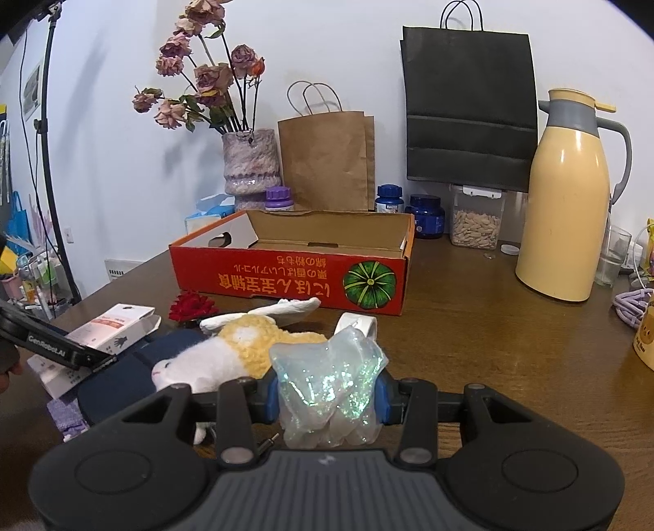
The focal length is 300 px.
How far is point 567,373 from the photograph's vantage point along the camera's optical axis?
22.3 cm

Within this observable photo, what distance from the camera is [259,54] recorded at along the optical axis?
1.849 ft

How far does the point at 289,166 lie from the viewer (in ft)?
2.085

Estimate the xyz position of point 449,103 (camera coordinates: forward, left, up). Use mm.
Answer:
(432, -217, 343)

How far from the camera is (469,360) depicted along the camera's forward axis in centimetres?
26.1

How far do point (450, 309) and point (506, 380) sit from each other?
12.8 cm

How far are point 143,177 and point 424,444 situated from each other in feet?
3.617

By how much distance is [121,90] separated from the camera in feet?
2.297

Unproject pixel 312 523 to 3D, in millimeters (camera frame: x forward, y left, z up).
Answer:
(39, 2, -36)

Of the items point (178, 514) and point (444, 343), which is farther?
point (444, 343)

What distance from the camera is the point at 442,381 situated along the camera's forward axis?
240mm

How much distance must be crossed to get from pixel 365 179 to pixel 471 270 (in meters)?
0.285

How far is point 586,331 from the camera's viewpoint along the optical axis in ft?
0.903

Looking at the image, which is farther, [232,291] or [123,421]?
[232,291]

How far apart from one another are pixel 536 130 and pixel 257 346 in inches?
22.08

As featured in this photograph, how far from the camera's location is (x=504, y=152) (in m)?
0.432

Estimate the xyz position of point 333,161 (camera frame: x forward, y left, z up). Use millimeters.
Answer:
(580, -10, 272)

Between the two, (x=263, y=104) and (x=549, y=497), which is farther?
(x=263, y=104)

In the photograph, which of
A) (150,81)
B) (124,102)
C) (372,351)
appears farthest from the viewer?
(124,102)

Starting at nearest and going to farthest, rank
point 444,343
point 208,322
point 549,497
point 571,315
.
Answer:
point 549,497
point 208,322
point 444,343
point 571,315

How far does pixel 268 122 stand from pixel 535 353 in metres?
0.717

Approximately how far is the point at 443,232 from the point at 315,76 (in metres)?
0.466

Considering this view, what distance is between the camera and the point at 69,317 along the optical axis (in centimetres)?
35.5
